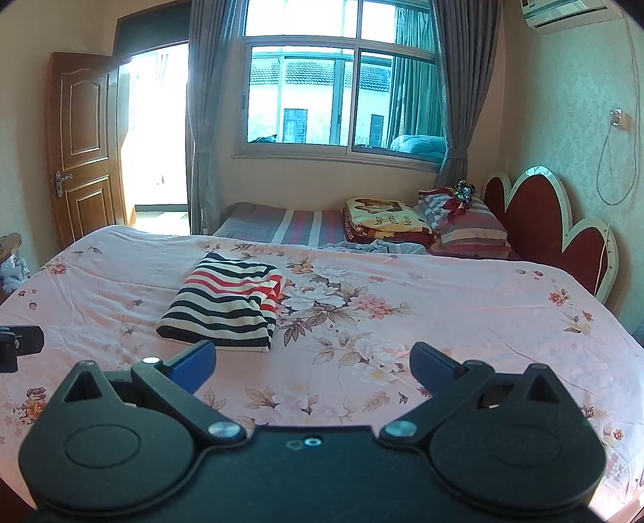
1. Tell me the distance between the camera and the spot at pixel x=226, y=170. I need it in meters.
2.19 m
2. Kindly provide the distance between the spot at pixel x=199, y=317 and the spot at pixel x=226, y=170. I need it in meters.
1.95 m
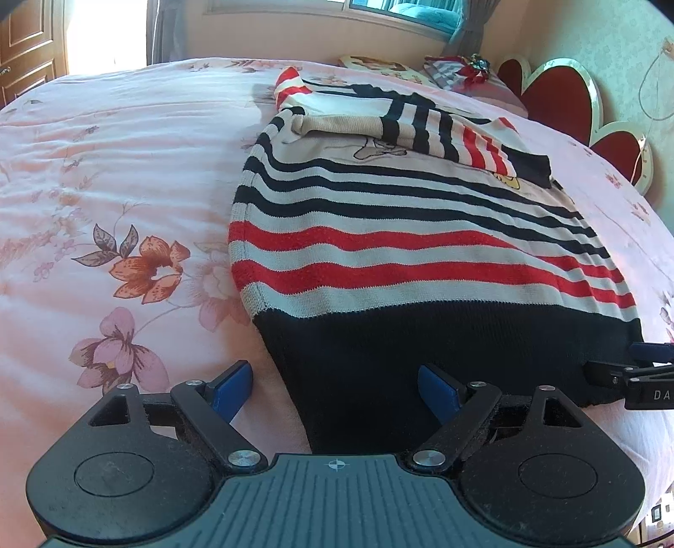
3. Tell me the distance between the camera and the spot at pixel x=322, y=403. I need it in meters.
0.14 m
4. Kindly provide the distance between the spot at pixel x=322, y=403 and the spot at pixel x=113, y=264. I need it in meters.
0.16 m
